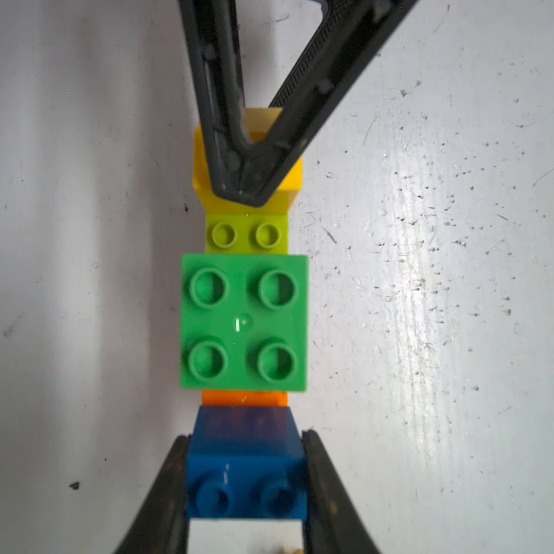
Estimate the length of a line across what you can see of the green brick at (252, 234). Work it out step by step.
Real span ≈ 2.6 cm
Opposite edges: (206, 234), (287, 235)
Apparent span = √((287 - 206)² + (235 - 234)²) = 81 px
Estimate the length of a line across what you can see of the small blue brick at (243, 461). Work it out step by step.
Real span ≈ 2.7 cm
Opposite edges: (187, 461), (305, 463)
Apparent span = √((305 - 187)² + (463 - 461)²) = 118 px
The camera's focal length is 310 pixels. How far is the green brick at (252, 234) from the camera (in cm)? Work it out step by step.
Distance = focal length · real span / apparent span = 310 · 2.6 / 81 = 10.0 cm
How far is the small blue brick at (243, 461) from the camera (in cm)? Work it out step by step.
Distance = focal length · real span / apparent span = 310 · 2.7 / 118 = 7.1 cm
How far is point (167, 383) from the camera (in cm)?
17.3
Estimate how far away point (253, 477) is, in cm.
7.1
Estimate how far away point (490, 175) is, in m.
0.172
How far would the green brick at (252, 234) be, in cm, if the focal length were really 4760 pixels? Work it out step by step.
Distance = focal length · real span / apparent span = 4760 · 2.6 / 81 = 152.8 cm
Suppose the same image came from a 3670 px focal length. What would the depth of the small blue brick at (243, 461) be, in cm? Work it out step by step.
Distance = focal length · real span / apparent span = 3670 · 2.7 / 118 = 84.0 cm
